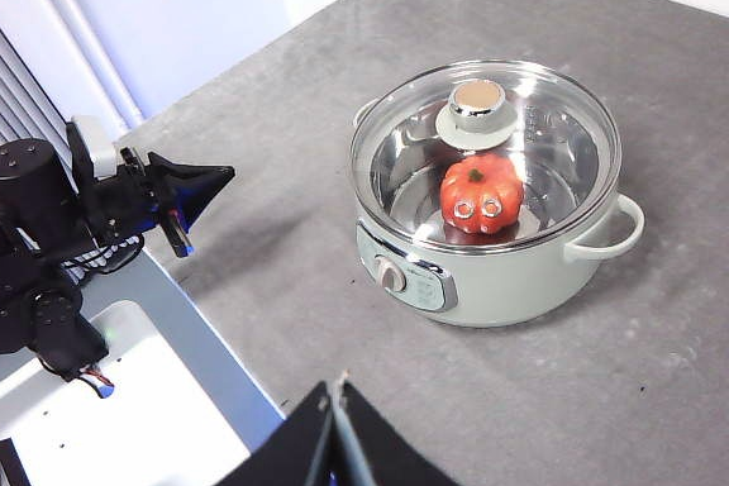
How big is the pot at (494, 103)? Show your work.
True span ≈ 23.8 cm
Edges: (357, 232), (621, 150)
Span in pixels = √((621 − 357)² + (232 − 150)²) = 276 px
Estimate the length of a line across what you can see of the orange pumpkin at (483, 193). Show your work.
True span ≈ 7.7 cm
Edges: (441, 193), (523, 193)
Span in pixels = 523 − 441 = 82 px
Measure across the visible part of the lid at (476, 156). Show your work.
True span ≈ 24.1 cm
Edges: (351, 156), (619, 156)
Span in pixels = 619 − 351 = 268 px
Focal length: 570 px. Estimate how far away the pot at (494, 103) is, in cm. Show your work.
Depth = focal length × true span ÷ span in pixels = 570 × 23.8 ÷ 276 = 49.2 cm
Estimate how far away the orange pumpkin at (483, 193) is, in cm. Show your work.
Depth = focal length × true span ÷ span in pixels = 570 × 7.7 ÷ 82 = 53.5 cm
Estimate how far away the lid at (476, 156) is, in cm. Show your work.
Depth = focal length × true span ÷ span in pixels = 570 × 24.1 ÷ 268 = 51.3 cm
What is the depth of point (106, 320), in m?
0.677
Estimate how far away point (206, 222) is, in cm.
74.4
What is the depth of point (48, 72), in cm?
136.6
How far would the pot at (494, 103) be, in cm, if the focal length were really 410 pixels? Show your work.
Depth = focal length × true span ÷ span in pixels = 410 × 23.8 ÷ 276 = 35.4 cm
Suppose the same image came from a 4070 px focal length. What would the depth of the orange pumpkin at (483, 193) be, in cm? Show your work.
Depth = focal length × true span ÷ span in pixels = 4070 × 7.7 ÷ 82 = 382.2 cm
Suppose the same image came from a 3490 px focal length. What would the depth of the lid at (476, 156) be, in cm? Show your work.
Depth = focal length × true span ÷ span in pixels = 3490 × 24.1 ÷ 268 = 313.8 cm
